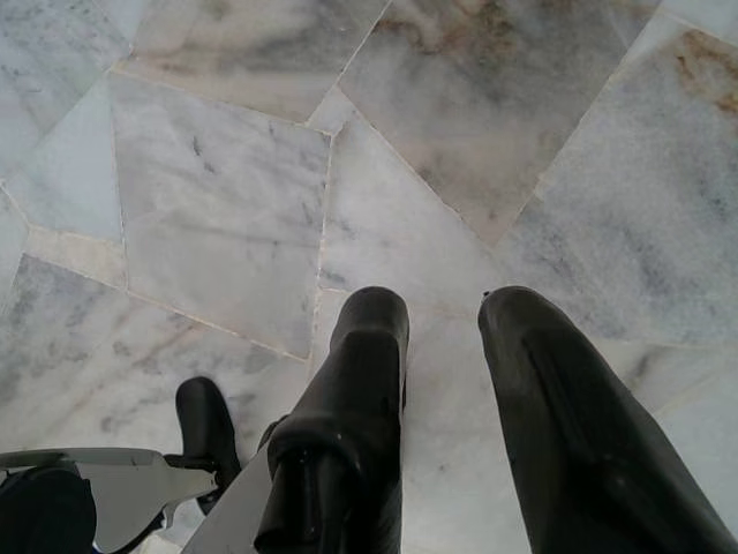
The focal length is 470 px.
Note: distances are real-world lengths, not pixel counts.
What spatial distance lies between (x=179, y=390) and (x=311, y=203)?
0.330 meters

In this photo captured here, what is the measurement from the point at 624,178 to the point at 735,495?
1.402 ft

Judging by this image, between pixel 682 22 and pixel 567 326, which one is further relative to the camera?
pixel 682 22

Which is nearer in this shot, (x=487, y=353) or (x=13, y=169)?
(x=487, y=353)

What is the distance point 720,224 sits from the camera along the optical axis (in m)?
0.605

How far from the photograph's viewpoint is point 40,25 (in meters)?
0.752

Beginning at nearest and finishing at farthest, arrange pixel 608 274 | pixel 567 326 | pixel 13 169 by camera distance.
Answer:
pixel 567 326
pixel 608 274
pixel 13 169

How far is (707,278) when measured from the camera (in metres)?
0.603

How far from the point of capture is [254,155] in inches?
26.81

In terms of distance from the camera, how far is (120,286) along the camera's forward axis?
69.7 cm

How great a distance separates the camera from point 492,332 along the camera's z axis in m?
0.090

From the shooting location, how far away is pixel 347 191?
2.157ft

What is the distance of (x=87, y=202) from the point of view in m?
0.716

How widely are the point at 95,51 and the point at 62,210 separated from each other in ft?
0.846

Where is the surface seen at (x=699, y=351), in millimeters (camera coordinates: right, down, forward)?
(430, 103, 601)

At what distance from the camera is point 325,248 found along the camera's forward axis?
2.154 feet

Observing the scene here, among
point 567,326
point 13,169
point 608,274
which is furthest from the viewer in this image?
point 13,169

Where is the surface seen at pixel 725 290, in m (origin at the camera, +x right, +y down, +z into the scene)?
(0.463, 0.024, 0.600)

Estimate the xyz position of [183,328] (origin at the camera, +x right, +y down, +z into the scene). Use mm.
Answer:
(-270, 83, 678)

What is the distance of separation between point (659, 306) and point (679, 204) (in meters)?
0.137

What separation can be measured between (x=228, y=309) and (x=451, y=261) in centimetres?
32.4

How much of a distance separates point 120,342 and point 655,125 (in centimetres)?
81.6

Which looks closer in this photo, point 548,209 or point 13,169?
point 548,209
